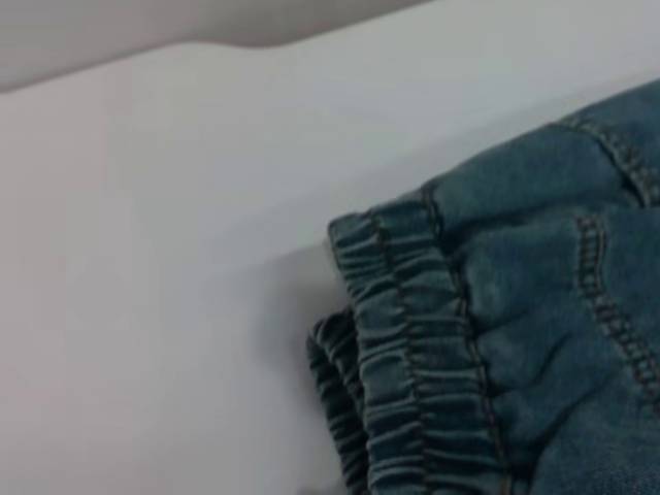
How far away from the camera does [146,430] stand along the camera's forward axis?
253 mm

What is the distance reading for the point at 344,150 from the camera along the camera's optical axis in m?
0.312

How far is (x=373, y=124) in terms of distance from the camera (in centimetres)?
31.9

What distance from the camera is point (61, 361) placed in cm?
27.0

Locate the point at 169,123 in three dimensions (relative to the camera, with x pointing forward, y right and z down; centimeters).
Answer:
(33.1, -8.0, -6.7)

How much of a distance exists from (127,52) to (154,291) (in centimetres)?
15.7

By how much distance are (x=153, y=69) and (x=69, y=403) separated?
18.8 centimetres

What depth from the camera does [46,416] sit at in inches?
10.20

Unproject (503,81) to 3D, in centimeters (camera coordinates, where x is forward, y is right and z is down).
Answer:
(32.5, 9.3, -8.7)

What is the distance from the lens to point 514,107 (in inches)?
12.44

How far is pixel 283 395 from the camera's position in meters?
0.254

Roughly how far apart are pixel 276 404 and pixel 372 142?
13.7 centimetres

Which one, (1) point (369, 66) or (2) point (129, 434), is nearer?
(2) point (129, 434)

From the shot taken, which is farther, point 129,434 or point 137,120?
point 137,120

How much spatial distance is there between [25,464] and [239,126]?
18.3 cm

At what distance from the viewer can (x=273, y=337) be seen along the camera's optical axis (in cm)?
26.6

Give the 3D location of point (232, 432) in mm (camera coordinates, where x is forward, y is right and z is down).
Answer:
(249, -36, 72)

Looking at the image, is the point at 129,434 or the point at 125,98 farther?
the point at 125,98

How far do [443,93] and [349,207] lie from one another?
3.30 inches

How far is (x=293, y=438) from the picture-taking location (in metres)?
0.246

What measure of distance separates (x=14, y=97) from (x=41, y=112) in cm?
2.2
